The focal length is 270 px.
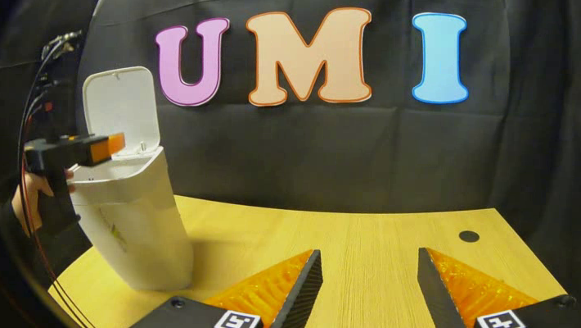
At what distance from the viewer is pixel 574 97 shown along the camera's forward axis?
478 mm

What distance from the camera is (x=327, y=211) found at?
805 mm

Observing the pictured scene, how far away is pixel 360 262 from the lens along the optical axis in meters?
0.525

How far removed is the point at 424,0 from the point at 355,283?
0.827 m

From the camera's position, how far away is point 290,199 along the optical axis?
2.688ft

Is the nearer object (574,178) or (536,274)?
(536,274)

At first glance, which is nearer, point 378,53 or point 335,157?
point 378,53

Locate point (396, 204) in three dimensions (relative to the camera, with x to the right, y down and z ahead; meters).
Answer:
(0.309, 0.138, 0.745)

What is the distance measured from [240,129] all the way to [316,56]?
0.319m

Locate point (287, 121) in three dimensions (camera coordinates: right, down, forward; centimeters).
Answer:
(-1.0, -13.3, 74.5)

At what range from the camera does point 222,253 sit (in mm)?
593

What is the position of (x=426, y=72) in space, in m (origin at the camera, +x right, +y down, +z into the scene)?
(0.346, -0.280, 0.606)

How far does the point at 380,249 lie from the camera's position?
557 millimetres

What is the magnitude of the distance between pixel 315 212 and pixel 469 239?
0.426m

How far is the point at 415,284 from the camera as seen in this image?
1.409ft

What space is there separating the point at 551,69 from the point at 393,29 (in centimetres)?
56.0

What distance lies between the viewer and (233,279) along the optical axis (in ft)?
1.662

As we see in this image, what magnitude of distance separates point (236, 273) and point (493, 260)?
0.564m

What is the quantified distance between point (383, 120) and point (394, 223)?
314mm

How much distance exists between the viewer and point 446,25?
552mm

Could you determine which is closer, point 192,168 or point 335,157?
point 335,157
